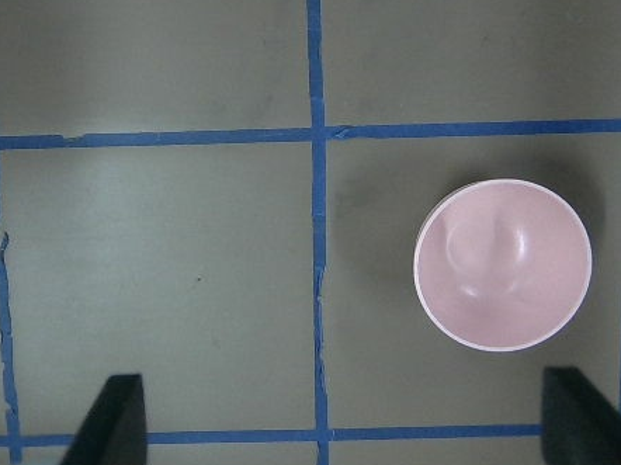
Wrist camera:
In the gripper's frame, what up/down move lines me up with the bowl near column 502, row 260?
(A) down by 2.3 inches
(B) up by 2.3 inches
A
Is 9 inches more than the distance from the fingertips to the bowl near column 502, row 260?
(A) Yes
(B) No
B
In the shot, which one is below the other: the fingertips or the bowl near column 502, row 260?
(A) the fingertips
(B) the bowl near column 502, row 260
A
